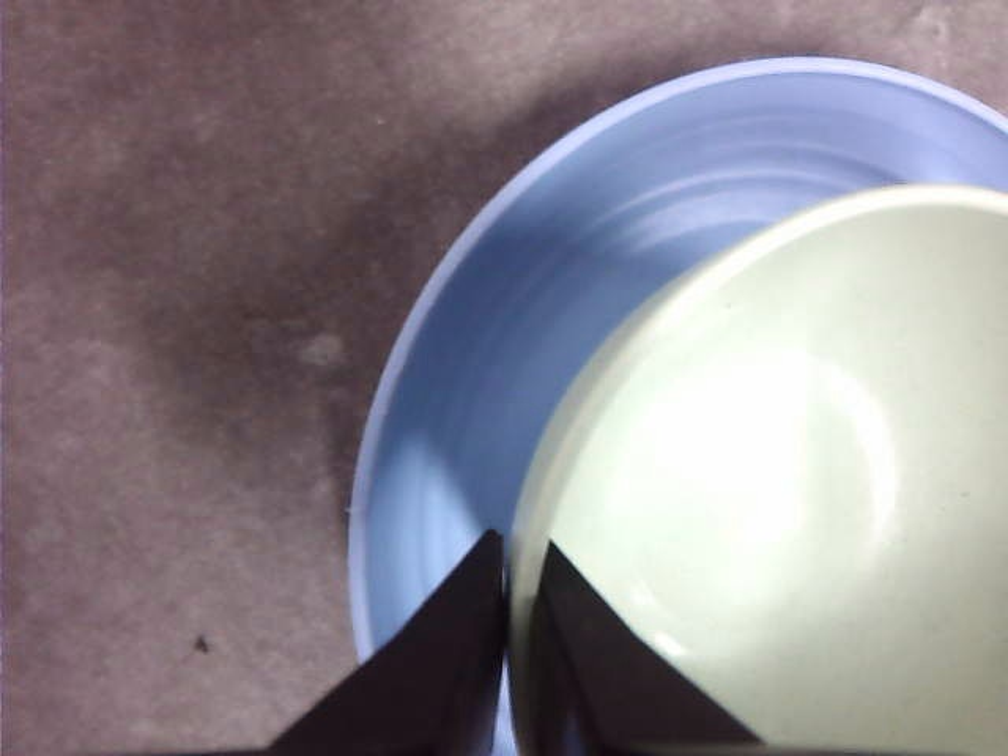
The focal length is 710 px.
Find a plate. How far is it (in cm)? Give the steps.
Position in the image: (506, 331)
Edges: (354, 478), (907, 74)
Size in the image = sqrt((907 - 354)**2 + (478 - 74)**2) = 685 px
Real size ~ 15.2 cm
Depth = focal length * real size / size in the image = 710 * 15.2 / 685 = 15.8 cm
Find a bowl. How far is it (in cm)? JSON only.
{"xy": [788, 471], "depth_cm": 14.4}
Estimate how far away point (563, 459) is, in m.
0.095
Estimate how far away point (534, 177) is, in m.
0.149
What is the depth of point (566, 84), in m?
0.169
